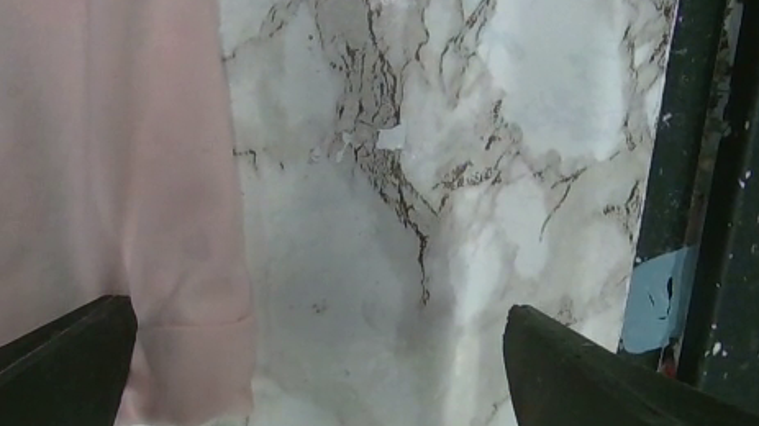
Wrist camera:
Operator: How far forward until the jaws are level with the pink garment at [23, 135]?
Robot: around 2.5 cm
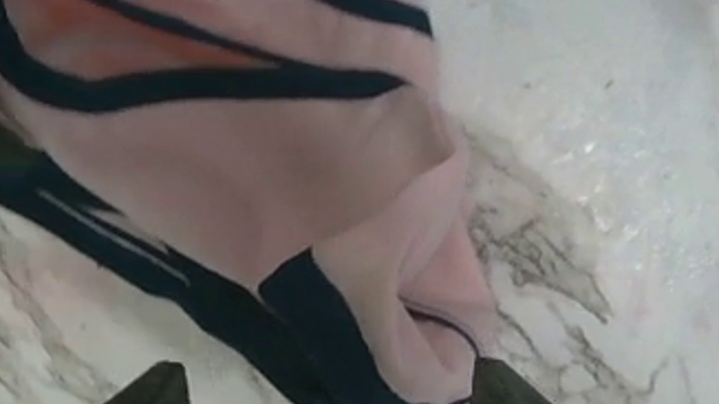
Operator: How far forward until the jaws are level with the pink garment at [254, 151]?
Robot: around 9.0 cm
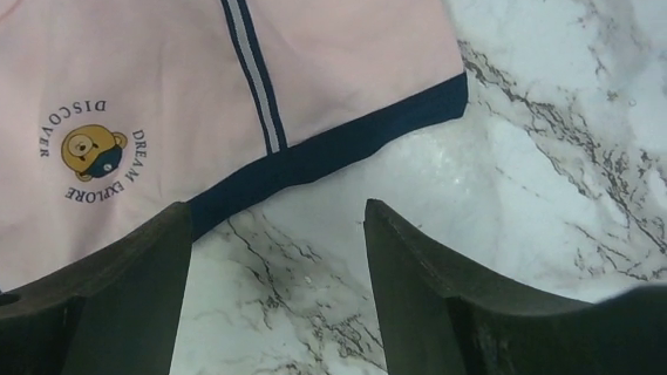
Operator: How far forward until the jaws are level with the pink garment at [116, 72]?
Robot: around 5.7 cm
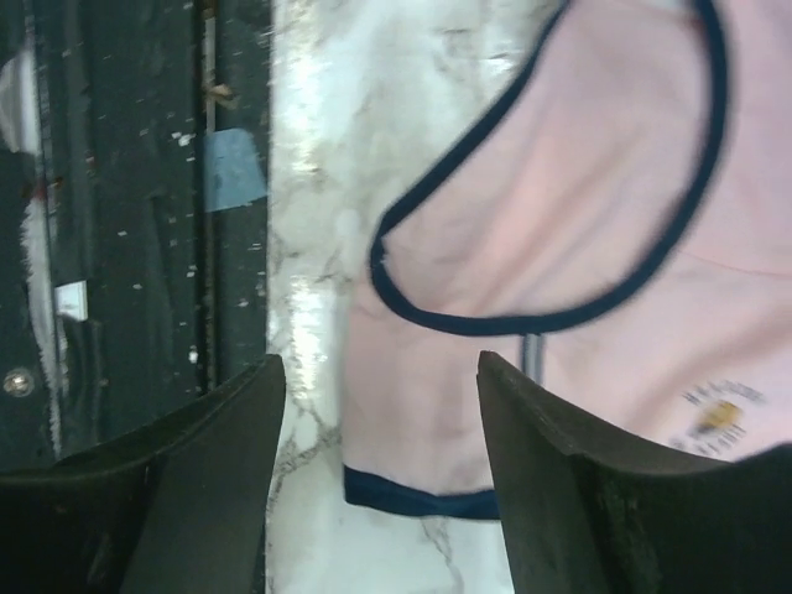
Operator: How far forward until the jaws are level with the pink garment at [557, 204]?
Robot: around 6.8 cm
